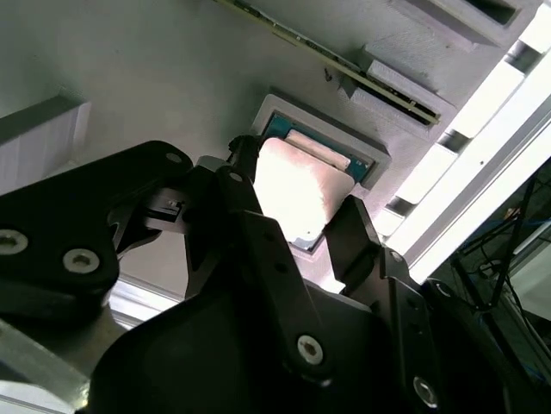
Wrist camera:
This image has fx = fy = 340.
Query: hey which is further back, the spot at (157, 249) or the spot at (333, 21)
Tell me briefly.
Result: The spot at (157, 249) is the farther one.
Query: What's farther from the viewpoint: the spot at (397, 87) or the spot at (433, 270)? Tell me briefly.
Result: The spot at (433, 270) is further.
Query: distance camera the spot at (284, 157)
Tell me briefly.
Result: 5 inches or so.
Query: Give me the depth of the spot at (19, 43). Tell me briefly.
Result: 5 inches.
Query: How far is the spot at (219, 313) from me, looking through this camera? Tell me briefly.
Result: Maybe 3 inches.
